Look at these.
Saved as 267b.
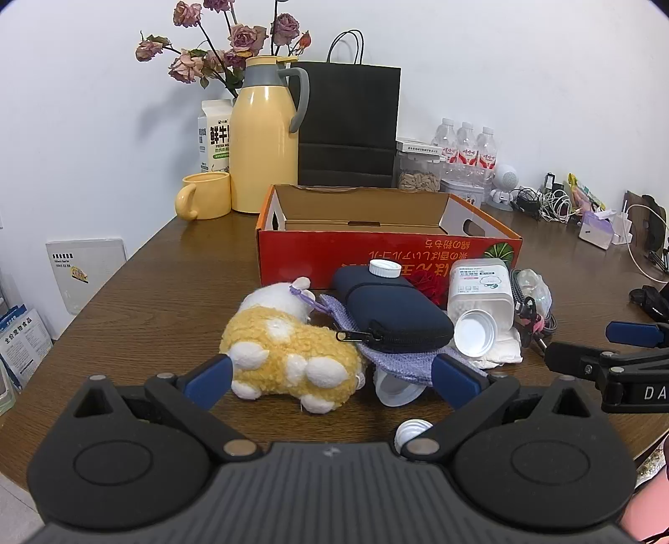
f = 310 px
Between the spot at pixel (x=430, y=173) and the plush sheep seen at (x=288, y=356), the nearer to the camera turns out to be the plush sheep seen at (x=288, y=356).
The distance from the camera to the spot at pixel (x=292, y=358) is seven inches.
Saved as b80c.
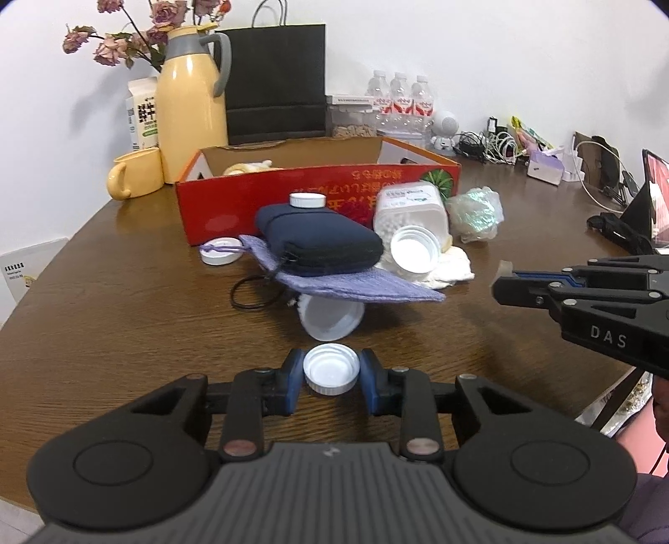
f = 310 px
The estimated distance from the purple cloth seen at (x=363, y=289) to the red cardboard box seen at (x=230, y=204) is eight inches.
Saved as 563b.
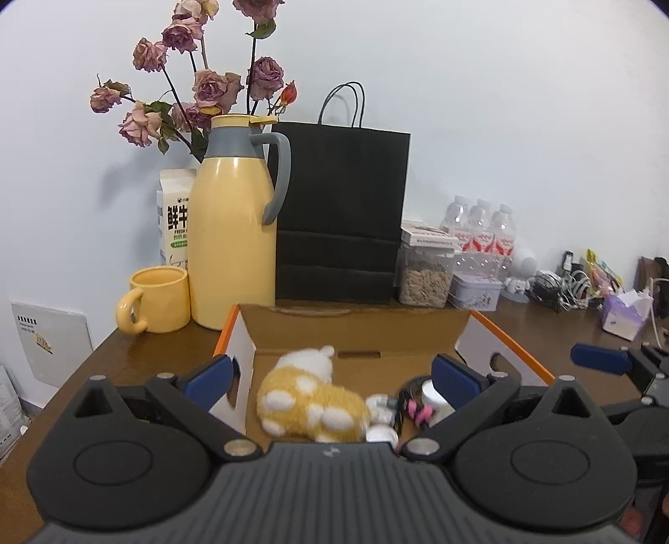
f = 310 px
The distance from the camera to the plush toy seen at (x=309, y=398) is ten inches.
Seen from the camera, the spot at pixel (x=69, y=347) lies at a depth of twenty-eight inches.
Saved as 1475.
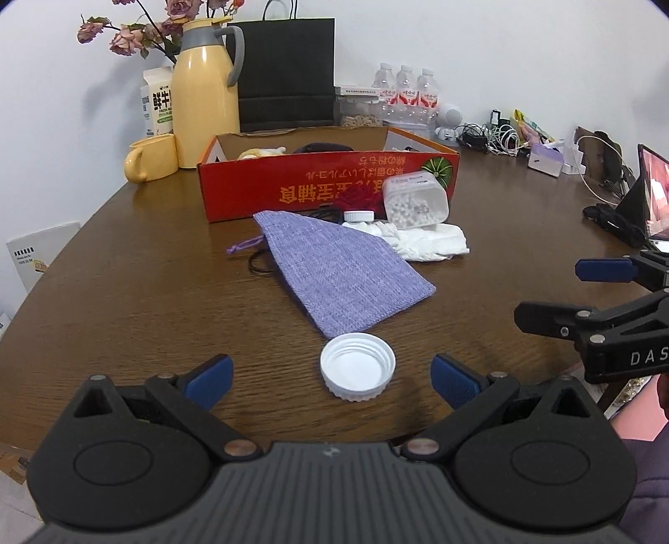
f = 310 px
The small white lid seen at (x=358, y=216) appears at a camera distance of twelve inches.
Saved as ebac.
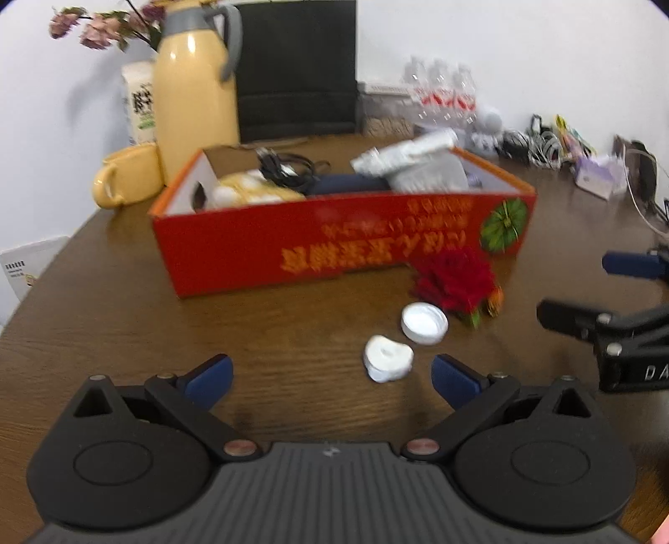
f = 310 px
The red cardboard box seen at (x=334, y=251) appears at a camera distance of nine inches.
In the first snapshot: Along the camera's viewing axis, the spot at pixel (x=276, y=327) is seven inches out.
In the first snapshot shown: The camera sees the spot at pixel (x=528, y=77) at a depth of twenty-five inches.
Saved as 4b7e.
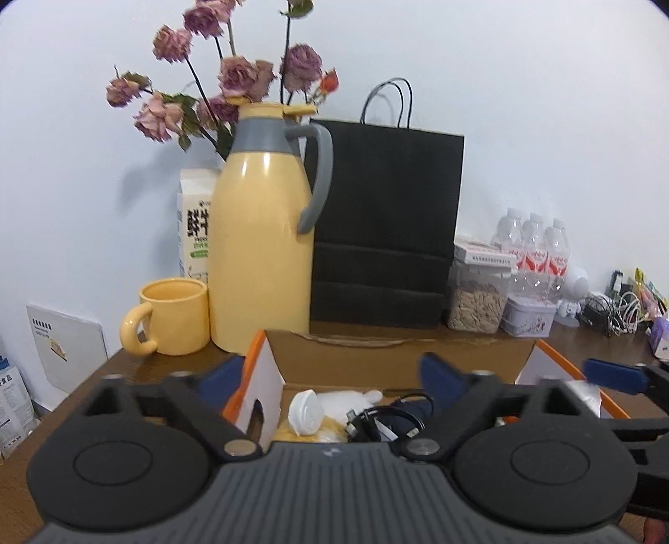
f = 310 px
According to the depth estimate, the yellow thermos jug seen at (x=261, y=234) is fourteen inches from the camera.
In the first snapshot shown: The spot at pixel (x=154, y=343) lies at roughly ten inches from the camera.
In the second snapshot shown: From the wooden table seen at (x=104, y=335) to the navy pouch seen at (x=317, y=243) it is seven inches.
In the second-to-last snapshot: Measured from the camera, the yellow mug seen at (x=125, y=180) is fifteen inches away.
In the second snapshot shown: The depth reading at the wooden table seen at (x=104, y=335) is eight inches.
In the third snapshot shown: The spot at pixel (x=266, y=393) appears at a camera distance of ten inches.
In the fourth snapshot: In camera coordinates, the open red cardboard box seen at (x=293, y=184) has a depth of thirteen inches.
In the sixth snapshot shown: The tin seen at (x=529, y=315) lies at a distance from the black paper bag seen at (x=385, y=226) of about twelve inches.
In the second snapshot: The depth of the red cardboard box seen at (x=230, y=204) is twelve inches.
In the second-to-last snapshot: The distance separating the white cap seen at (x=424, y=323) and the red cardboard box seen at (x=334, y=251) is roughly three inches.
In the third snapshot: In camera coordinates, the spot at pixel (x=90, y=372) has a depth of twelve inches.
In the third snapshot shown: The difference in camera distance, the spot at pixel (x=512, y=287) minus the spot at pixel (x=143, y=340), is twelve inches.
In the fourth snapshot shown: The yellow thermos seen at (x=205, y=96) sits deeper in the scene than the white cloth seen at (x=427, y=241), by seven inches.
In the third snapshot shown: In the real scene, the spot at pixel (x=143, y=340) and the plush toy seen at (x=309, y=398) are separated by eleven inches, point to point.
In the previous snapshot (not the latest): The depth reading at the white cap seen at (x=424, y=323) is eight inches.
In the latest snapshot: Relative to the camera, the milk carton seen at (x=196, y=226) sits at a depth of seventeen inches.
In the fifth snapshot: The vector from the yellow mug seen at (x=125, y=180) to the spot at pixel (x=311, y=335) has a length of sixteen inches.
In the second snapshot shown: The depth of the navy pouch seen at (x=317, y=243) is seven inches.
